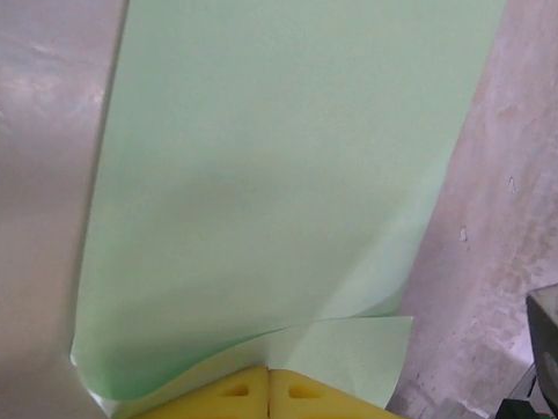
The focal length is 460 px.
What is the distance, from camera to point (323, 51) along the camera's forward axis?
76 millimetres

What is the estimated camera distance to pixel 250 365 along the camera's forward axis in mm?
87

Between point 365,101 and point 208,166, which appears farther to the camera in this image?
point 365,101

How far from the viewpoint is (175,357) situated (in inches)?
2.79

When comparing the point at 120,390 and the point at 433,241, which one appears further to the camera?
the point at 433,241

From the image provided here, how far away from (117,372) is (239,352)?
0.025 m

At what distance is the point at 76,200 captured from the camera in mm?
51

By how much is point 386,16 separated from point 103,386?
0.258 ft

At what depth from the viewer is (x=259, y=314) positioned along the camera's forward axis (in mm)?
84

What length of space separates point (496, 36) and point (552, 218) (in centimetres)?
23.7

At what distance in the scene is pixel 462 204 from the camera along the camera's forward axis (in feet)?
0.525

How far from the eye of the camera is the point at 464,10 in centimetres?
11.0

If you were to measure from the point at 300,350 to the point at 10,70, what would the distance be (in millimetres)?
76

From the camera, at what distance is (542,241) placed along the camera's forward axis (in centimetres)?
32.3

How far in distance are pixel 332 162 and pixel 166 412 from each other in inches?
2.05

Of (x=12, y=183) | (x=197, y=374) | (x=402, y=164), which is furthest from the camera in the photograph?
(x=402, y=164)

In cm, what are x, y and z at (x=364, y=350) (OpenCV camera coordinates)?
(2.2, 3.6, 11.5)

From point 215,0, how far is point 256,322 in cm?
5.4

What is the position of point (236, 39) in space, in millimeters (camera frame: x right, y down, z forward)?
(-6, -23, 61)

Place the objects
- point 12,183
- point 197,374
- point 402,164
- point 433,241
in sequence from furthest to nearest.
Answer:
point 433,241
point 402,164
point 197,374
point 12,183

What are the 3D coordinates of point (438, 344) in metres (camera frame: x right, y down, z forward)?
(0.067, 0.057, 0.191)

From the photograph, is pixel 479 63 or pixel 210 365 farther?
pixel 479 63

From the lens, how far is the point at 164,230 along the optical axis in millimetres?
62
